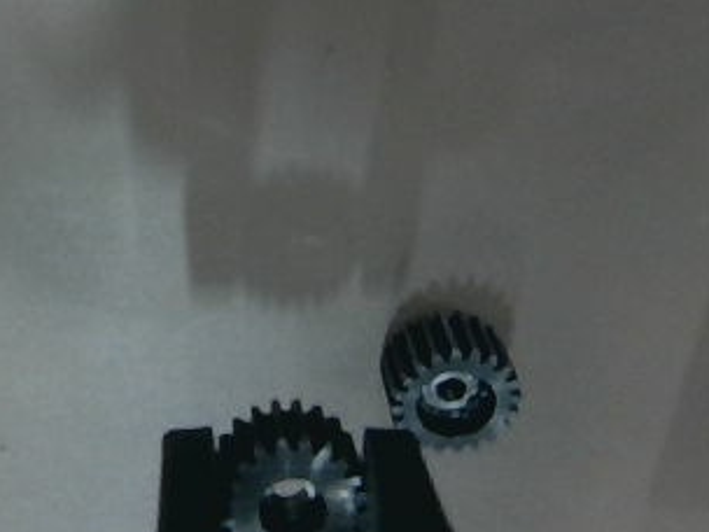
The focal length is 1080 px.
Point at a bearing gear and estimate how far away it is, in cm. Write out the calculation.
Pixel: (288, 456)
Edge pixels: (229, 491), (359, 483)
Apparent size = sqrt((359 - 229)^2 + (491 - 483)^2) = 130 px
True size: about 1.8 cm
Depth = focal length * true size / apparent size = 1080 * 1.8 / 130 = 15.0 cm
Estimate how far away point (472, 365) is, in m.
0.17
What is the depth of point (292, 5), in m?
0.16
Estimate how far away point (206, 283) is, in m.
0.18
